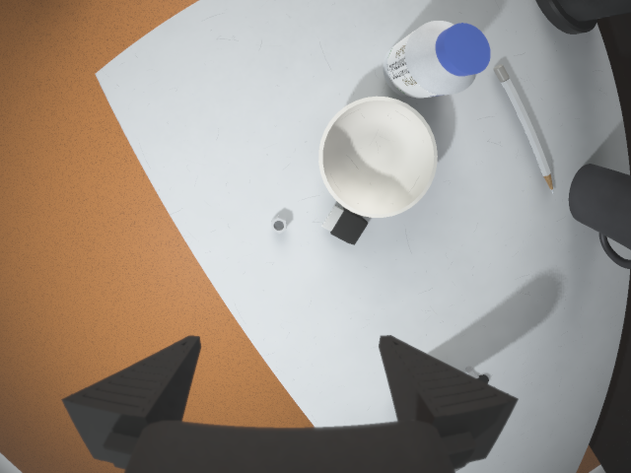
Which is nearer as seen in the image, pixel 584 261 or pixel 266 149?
pixel 266 149

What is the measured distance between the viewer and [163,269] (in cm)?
113.0

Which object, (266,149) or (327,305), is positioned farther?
(327,305)

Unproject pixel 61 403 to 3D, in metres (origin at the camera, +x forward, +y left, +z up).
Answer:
(1.438, 1.563, -1.064)

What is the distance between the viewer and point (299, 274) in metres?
0.30

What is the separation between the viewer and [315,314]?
0.32 meters

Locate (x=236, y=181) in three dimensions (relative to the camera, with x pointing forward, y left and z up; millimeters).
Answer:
(273, 67, 47)

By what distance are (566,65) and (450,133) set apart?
16.7 centimetres

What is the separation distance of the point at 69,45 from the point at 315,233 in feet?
4.05

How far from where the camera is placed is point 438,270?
31.0 cm

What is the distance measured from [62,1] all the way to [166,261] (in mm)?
1118

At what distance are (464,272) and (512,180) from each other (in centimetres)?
10.3

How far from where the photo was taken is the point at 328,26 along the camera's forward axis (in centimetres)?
23.0

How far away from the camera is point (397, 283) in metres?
0.31

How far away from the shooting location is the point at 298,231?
0.29 metres

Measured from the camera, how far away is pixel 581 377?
397 mm

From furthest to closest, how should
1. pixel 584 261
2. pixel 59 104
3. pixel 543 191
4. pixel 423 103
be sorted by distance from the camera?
pixel 59 104, pixel 584 261, pixel 543 191, pixel 423 103
